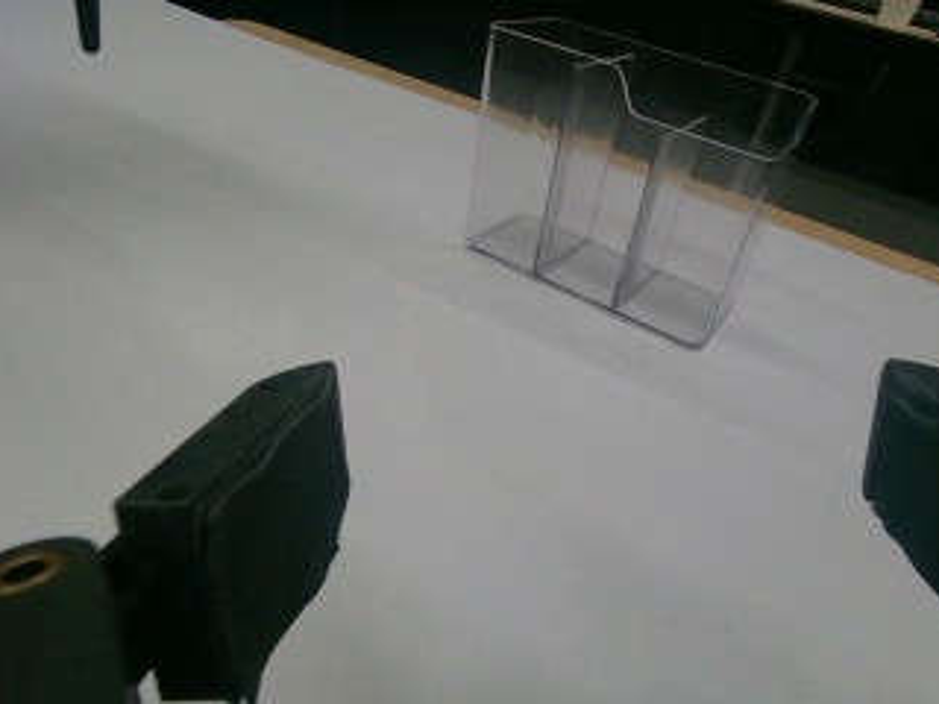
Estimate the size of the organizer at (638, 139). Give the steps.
Actual span: about 12.5 cm
Edge pixels: (482, 109), (756, 223)
Apparent span = sqrt((756 - 482)^2 + (223 - 109)^2) = 297 px
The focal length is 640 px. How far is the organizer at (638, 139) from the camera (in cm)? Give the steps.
Distance from the camera = focal length * actual span / apparent span = 640 * 12.5 / 297 = 26.9 cm
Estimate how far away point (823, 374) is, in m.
0.286
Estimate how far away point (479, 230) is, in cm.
30.9
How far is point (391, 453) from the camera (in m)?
0.199
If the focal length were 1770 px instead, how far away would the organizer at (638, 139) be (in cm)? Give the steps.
Distance from the camera = focal length * actual span / apparent span = 1770 * 12.5 / 297 = 74.5 cm
